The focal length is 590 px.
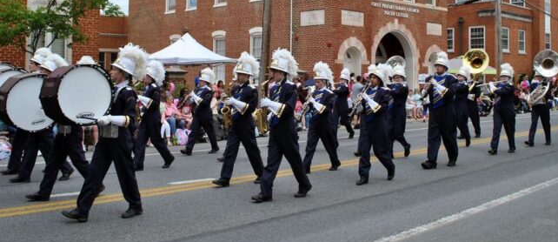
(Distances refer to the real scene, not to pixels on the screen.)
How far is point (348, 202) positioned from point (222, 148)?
6963 millimetres

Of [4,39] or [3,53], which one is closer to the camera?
[4,39]

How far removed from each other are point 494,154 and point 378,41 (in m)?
14.9

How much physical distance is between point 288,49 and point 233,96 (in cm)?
1788

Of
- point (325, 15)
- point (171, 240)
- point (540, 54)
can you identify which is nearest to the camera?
point (171, 240)

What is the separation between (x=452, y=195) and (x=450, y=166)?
305 centimetres

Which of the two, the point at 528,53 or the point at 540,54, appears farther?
the point at 528,53

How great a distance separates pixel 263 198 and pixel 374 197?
1.62m

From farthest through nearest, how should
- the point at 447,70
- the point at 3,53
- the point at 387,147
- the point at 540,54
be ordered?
the point at 3,53
the point at 540,54
the point at 447,70
the point at 387,147

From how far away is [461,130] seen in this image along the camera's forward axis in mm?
15066

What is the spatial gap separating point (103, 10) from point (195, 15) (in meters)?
14.4

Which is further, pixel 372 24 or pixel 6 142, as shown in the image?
pixel 372 24

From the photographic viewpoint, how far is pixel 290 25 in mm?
26587

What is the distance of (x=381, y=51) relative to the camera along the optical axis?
3068cm

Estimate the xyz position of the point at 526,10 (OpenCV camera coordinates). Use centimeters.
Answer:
(1892, -848, 4530)

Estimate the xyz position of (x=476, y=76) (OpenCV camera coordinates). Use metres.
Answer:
(5.81, -1.32, 17.43)

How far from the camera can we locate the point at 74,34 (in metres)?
17.8

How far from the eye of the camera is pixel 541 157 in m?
12.9

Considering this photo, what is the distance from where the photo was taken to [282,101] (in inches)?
324

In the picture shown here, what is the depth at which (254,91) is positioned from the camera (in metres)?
9.05

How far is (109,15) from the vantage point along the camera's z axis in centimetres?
1755

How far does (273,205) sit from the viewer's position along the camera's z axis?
308 inches

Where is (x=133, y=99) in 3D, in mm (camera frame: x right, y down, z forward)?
(-1721, -252, 7006)
